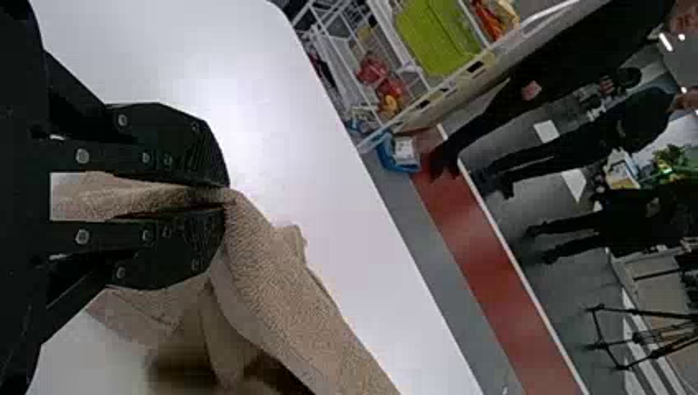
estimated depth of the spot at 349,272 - 0.5 m
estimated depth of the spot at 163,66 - 0.4 m
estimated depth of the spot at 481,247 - 2.7 m
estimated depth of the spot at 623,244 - 3.0 m
